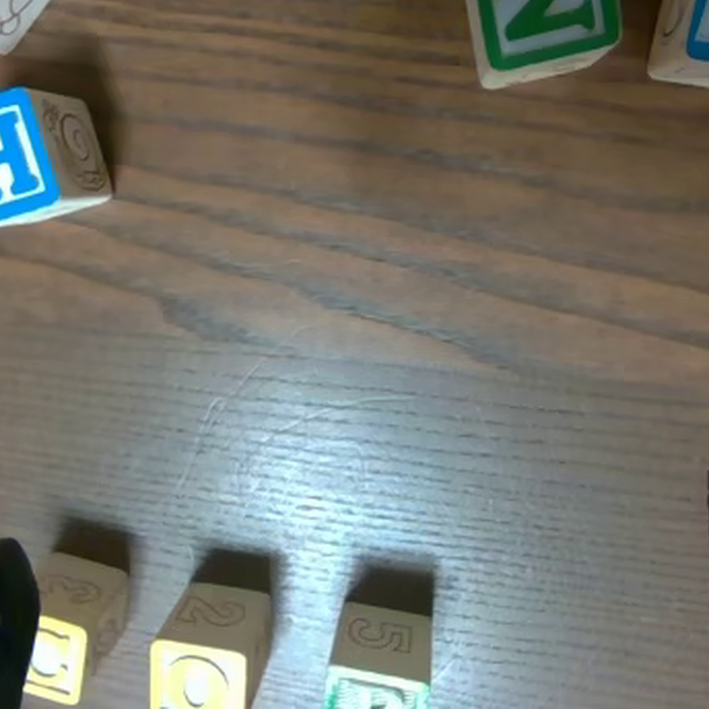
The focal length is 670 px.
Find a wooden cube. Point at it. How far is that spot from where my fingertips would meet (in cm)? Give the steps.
Where the fingertips would meet: at (352, 580), depth ≈ 9.5 cm
Wooden cube: at (211, 644), depth ≈ 19.9 cm
Forward = object depth − fingertip depth = 19.9 − 9.5 = 10.4 cm
Right of the fingertips ≈ -4.3 cm
Down from the fingertips ≈ 5.8 cm
Distance = √(forward² + right² + down²) = √(10.4² + (-4.3)² + 5.8²) = 12.7 cm
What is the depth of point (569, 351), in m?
0.193
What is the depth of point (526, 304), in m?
0.192
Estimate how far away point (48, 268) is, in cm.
20.9
